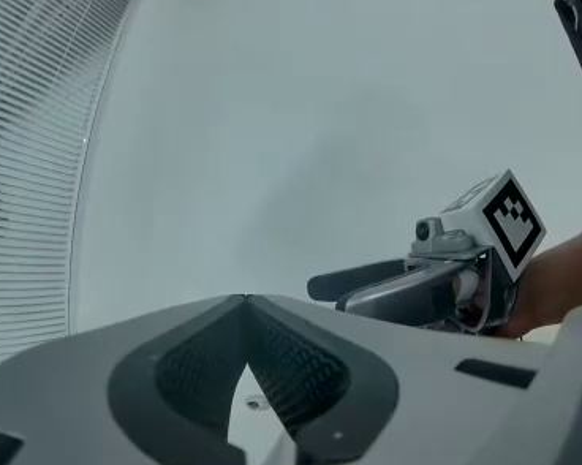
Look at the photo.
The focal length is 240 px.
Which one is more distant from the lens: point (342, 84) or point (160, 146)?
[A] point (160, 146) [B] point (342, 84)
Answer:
[A]
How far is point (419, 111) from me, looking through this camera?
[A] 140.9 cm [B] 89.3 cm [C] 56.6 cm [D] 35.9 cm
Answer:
[C]
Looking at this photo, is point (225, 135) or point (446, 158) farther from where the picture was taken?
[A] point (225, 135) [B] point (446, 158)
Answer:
[A]
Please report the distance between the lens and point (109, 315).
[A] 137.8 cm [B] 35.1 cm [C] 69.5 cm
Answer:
[C]
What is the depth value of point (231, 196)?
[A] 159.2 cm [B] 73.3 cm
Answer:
[B]
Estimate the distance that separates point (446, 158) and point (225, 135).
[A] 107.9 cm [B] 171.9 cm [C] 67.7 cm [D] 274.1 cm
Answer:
[C]
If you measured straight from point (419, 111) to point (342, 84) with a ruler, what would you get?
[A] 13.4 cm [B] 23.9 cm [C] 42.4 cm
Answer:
[B]
